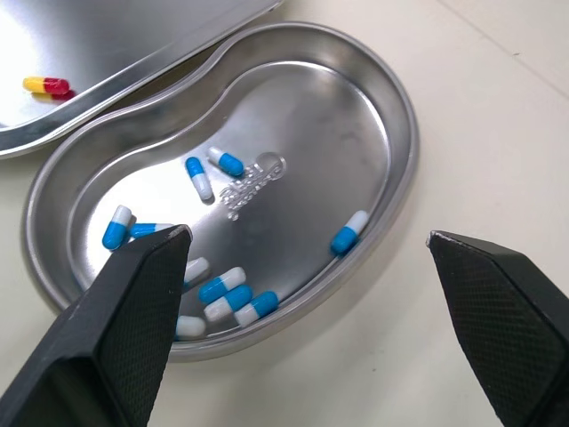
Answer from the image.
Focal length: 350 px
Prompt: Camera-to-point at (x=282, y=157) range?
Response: 17.6 cm.

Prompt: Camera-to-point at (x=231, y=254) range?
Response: 15.3 cm.

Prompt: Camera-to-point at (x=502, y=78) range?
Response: 21.3 cm.

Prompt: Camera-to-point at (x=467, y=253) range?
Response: 8.2 cm.

